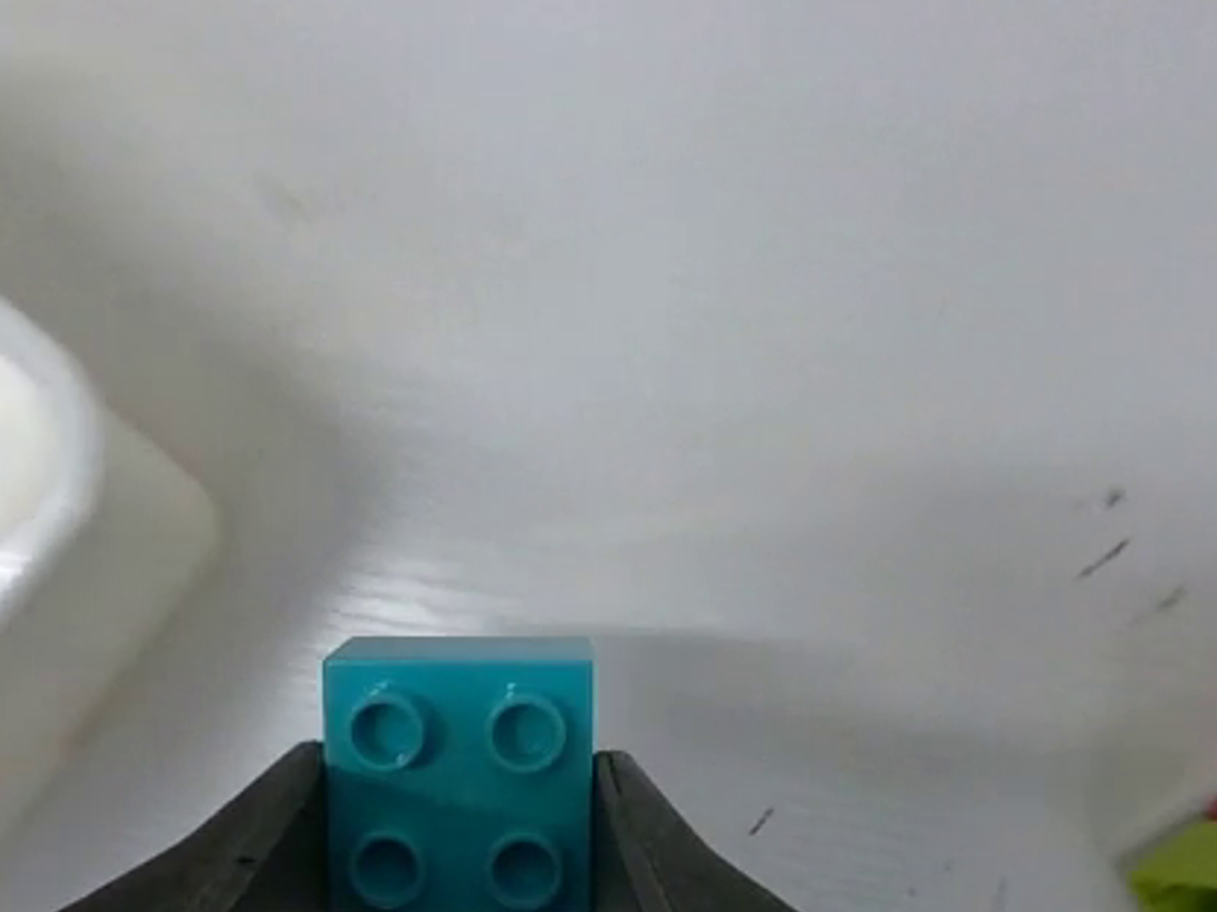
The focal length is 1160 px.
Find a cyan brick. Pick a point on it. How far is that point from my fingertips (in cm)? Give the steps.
Where the fingertips would meet: at (461, 776), depth ≈ 14.9 cm
Cyan brick: at (458, 769), depth ≈ 13.4 cm
Ahead = object depth − fingertip depth = 13.4 − 14.9 = -1.5 cm
Right of the fingertips ≈ 0.0 cm
Down from the fingertips ≈ -0.3 cm
Total distance = √(ahead² + right² + down²) = √((-1.5)² + 0.0² + (-0.3)²) = 1.5 cm
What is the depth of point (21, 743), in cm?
19.2
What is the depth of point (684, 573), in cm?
21.8
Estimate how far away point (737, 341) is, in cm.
21.7
